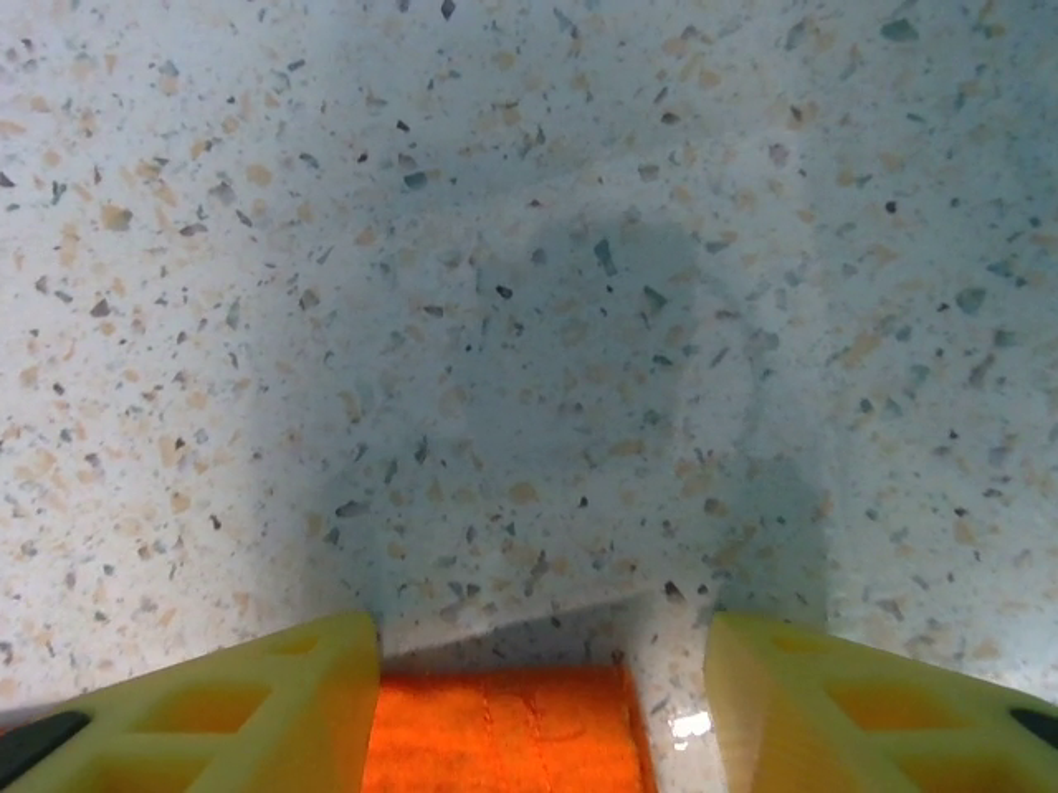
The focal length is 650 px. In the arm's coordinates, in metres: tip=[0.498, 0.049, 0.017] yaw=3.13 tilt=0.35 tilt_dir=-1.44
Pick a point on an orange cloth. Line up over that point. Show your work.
Orange cloth: pixel (534, 731)
Where the gripper would land: (541, 639)
Offset right in the picture ≈ -0.001 m
Offset up in the picture ≈ -0.014 m
Picture right, in the arm's axes = (cos(yaw), sin(yaw)) = (cos(3.13), sin(3.13)) = (-1.000, 0.012)
Picture up, in the arm's axes = (-sin(yaw), cos(yaw)) = (-0.012, -1.000)
Move = offset right × picture right + offset up × picture up = -0.001 × (-1.000, 0.012) + (-0.014) × (-0.012, -1.000) = (0.001, 0.014) m
Goal = tip + move = (0.498, 0.049) + (0.001, 0.014) = (0.499, 0.063) m
Distance to move = √(0.001² + 0.014²) = 0.014 m
Lined up to begin with (within 0.02 m)? 0.014 < 0.02, so yes
